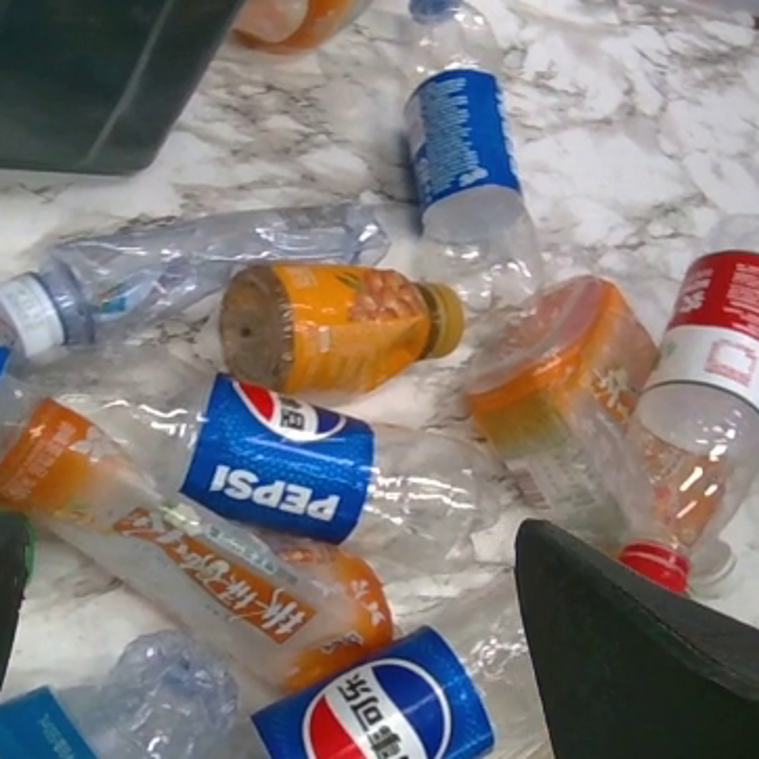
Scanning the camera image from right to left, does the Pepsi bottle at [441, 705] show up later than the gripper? No
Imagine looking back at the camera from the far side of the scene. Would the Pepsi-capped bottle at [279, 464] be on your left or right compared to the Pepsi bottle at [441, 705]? Right
